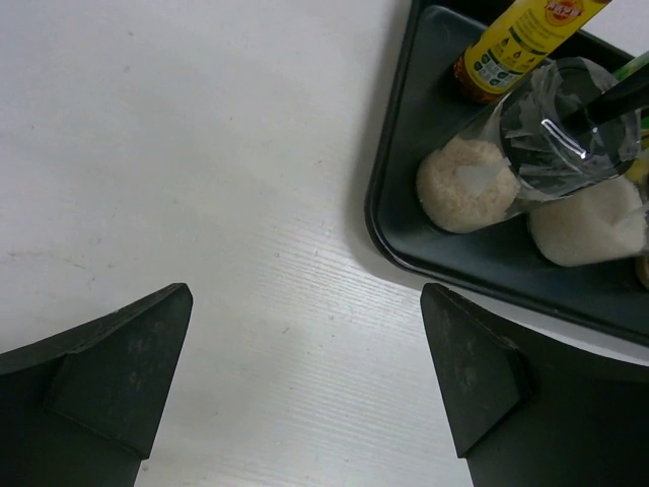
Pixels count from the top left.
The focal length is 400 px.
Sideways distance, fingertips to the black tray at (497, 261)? right 13.5 centimetres
